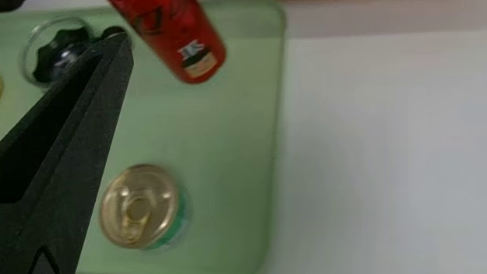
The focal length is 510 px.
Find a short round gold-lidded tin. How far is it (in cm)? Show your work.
Location: (142, 206)
Opposite edges: (143, 164), (143, 249)
Apparent size = 249 - 164 = 85 px
True size: about 6.5 cm
Distance from the camera = focal length * true size / apparent size = 510 * 6.5 / 85 = 39.0 cm
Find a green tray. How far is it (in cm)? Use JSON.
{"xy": [199, 128], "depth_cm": 44.7}
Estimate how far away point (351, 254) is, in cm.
37.4
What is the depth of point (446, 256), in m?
0.36
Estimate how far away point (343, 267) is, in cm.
37.1
